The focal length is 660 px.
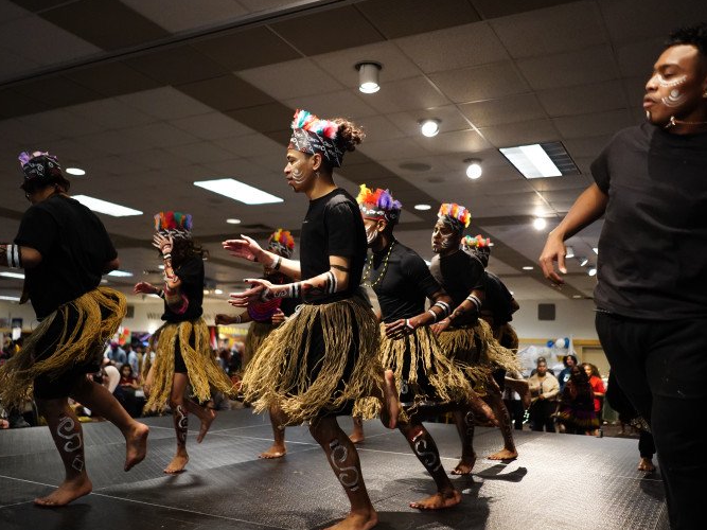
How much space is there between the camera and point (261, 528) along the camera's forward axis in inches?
93.3

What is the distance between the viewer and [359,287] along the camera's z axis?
2.77 m

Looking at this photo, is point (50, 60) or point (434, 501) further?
point (50, 60)

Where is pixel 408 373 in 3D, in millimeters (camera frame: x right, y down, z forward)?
(255, 506, 3098)

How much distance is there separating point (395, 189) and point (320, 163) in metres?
6.34

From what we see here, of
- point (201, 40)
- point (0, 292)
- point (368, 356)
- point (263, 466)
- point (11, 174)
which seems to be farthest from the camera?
point (0, 292)

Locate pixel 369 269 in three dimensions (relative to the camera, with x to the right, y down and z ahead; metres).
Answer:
(0.08, 0.02, 3.20)

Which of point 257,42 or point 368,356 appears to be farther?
point 257,42

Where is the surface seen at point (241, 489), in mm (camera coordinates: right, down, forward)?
(-524, 1045, 3056)

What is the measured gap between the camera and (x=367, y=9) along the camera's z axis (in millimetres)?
4364

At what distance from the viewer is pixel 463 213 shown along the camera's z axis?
3.93m

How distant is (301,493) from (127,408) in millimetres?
5105

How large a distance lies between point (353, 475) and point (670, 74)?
5.25ft

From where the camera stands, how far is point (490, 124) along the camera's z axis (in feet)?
21.1

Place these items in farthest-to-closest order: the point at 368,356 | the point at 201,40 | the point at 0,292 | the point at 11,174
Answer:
the point at 0,292 > the point at 11,174 > the point at 201,40 > the point at 368,356

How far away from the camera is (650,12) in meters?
4.34

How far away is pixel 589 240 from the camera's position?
38.8ft

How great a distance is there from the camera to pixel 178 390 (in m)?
3.78

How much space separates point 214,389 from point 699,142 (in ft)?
9.98

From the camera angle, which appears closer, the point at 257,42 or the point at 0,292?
the point at 257,42

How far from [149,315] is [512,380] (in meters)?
21.2

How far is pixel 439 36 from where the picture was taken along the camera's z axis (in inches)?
185

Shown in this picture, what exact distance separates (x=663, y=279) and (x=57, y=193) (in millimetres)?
2416
